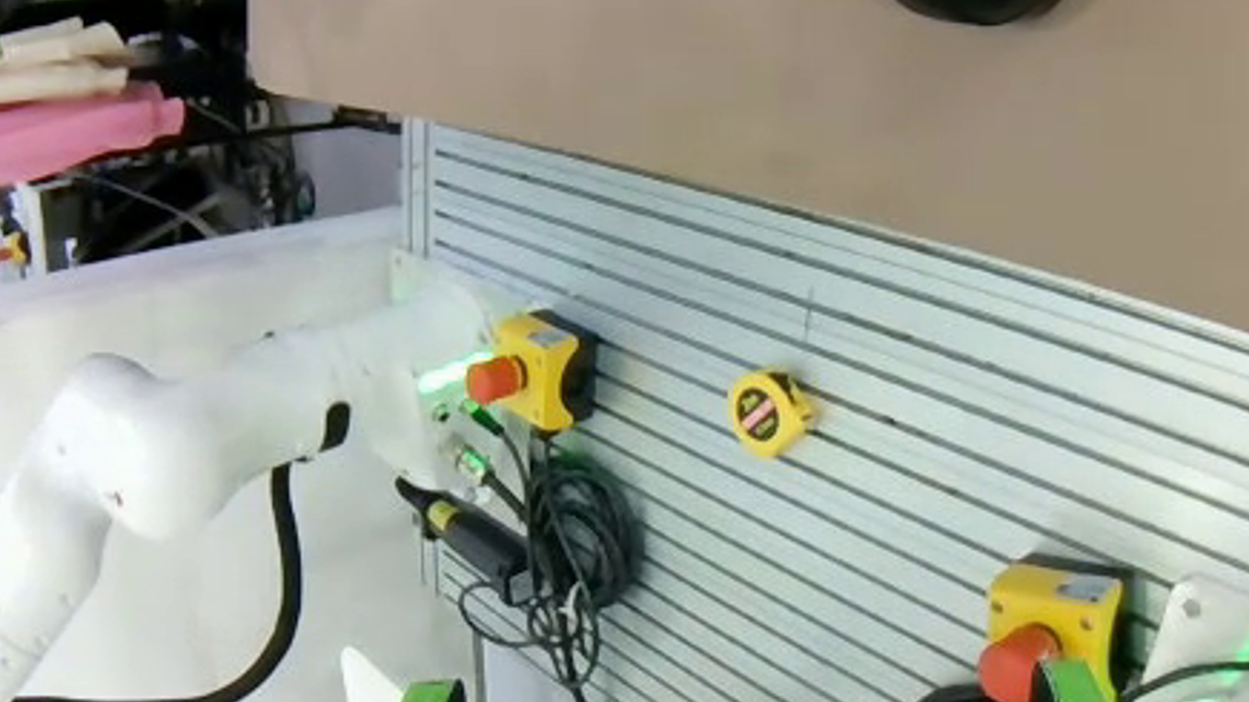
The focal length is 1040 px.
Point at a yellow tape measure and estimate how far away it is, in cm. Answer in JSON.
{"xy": [769, 411], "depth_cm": 73.7}
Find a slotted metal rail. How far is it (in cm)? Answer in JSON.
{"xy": [1015, 411], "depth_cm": 62.3}
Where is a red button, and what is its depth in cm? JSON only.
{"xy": [494, 376], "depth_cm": 83.1}
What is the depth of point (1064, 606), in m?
0.567
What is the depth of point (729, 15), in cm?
51.9
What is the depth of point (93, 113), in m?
1.570
